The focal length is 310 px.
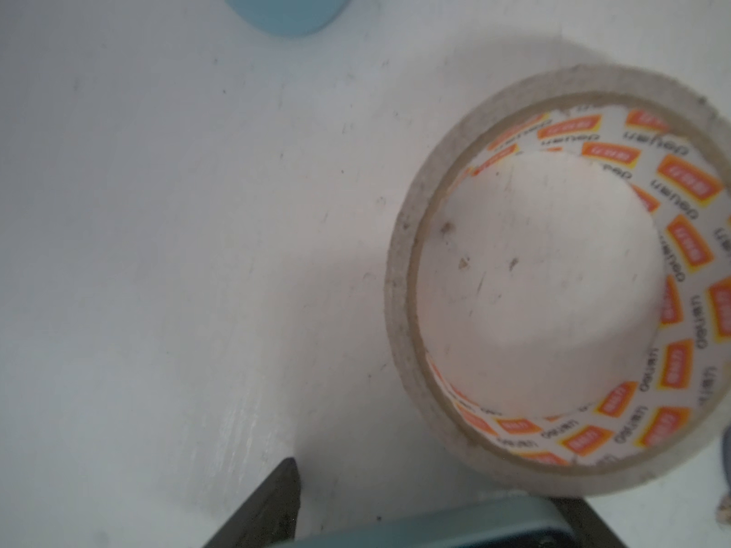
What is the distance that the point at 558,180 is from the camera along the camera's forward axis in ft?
0.28

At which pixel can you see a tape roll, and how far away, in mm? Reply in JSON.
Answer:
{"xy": [571, 294], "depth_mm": 85}

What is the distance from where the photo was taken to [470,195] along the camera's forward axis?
0.291ft

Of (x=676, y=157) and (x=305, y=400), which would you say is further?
(x=305, y=400)

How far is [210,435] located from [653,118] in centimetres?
14.5

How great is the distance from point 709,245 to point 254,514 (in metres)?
0.13

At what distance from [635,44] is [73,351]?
18.8 cm

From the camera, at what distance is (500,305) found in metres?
0.09

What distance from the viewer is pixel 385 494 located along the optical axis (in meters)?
0.09

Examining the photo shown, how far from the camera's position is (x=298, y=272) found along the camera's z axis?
9.6 centimetres

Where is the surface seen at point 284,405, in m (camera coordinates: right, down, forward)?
(-0.025, 0.039, 0.097)

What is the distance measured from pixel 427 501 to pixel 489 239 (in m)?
0.08

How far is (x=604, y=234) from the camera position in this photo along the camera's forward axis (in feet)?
0.28

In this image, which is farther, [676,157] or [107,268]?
[107,268]

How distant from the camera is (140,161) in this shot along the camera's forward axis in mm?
103

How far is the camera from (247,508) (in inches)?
2.76

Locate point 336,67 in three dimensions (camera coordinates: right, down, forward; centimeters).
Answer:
(-0.7, -5.5, 9.5)
